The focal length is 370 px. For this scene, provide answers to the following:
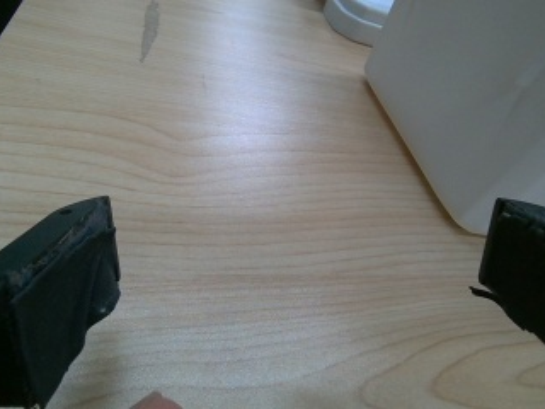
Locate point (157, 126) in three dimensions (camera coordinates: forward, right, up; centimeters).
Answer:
(18.2, -5.7, 3.9)

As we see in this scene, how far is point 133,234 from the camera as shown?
137mm

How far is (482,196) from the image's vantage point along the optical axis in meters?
0.175

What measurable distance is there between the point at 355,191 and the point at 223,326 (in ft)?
0.338

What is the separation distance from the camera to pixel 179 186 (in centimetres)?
16.0

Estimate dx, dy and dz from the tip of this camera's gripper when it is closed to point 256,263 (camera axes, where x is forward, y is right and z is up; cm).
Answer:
(3.3, -1.3, -2.1)

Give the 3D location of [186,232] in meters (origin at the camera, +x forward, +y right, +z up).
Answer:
(0.145, -0.034, -0.011)

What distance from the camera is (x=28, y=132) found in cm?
15.5

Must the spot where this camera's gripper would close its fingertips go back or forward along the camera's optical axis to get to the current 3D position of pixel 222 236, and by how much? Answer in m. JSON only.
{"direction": "forward", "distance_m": 0.037}

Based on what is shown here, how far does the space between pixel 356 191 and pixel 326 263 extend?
0.177 feet

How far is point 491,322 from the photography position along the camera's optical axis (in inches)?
6.30

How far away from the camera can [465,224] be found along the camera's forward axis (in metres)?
0.188

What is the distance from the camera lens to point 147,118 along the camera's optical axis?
184 millimetres

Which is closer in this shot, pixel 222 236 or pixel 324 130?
pixel 222 236

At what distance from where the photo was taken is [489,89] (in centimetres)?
17.2

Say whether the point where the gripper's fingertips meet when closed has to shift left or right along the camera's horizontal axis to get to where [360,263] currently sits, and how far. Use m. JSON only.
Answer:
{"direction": "right", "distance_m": 0.031}

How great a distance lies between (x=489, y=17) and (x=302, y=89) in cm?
11.2

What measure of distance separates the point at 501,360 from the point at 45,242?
0.165 metres

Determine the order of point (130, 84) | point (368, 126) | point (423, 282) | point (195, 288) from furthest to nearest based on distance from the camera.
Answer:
point (368, 126) → point (130, 84) → point (423, 282) → point (195, 288)

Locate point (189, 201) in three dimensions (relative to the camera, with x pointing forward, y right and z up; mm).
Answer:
(156, -35, 1)

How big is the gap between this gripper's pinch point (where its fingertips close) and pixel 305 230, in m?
0.054

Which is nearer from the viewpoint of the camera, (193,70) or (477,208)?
(477,208)

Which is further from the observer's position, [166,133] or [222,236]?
[166,133]

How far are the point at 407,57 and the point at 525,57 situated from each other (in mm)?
82

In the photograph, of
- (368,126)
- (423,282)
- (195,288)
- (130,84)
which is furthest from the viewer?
(368,126)

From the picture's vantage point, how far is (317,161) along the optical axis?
0.201m

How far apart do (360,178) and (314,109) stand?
62mm
